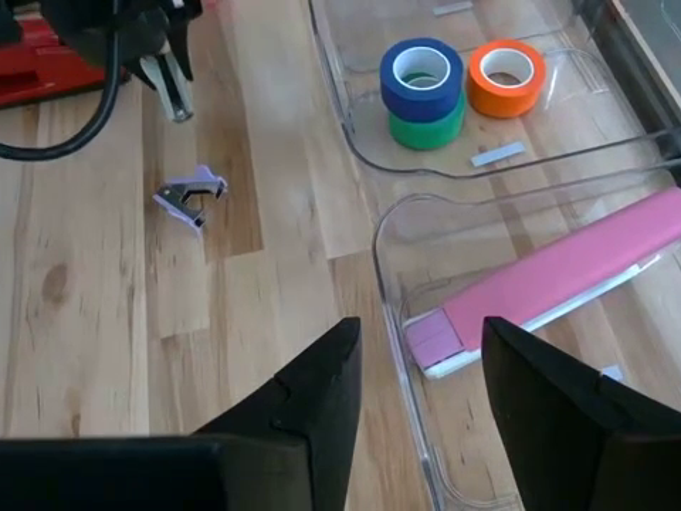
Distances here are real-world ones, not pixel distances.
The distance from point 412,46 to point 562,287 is 0.214 meters.
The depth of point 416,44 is 0.343 meters.
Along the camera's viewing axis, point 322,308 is 0.325 meters out.
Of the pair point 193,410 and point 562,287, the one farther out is point 193,410.
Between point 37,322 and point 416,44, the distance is 0.339 meters.
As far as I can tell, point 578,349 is 0.291 meters from the camera.
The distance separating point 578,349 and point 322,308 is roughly 0.174 meters.
